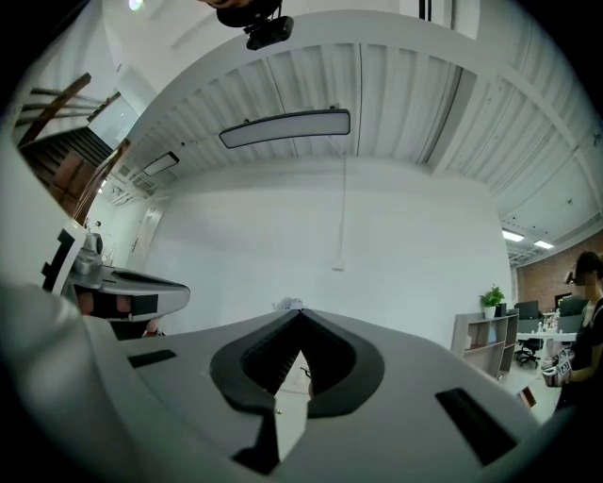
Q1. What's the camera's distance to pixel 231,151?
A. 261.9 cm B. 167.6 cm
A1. B.

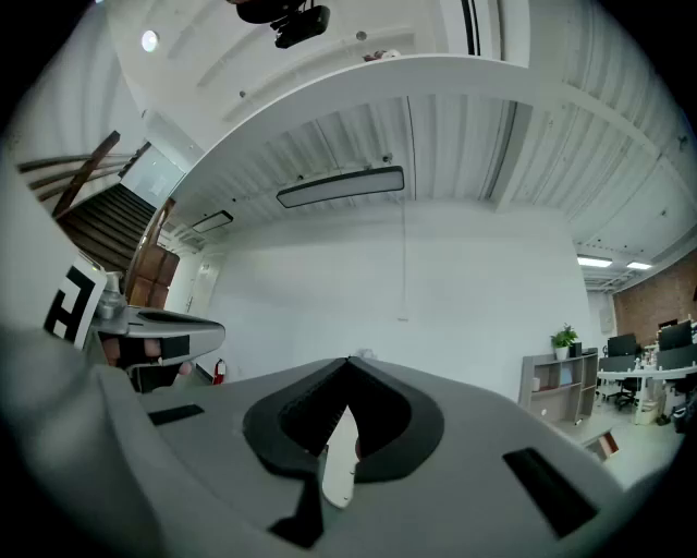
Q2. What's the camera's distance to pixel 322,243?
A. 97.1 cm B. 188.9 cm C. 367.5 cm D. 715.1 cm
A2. B.

